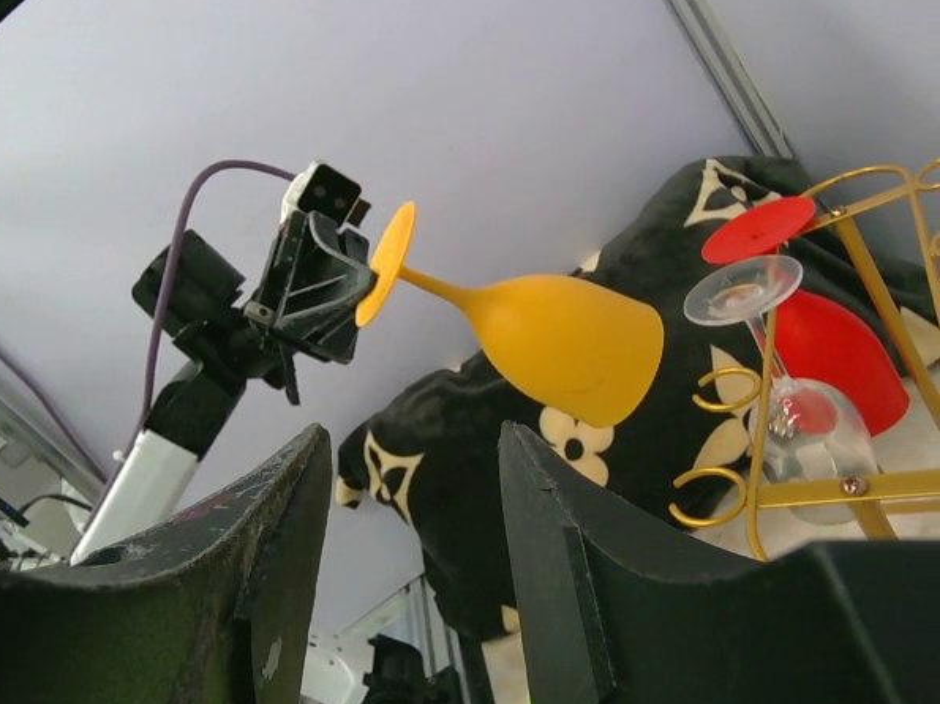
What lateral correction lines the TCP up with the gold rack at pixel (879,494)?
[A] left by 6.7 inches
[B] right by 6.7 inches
B
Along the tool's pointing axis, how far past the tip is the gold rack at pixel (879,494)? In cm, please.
2.5 centimeters
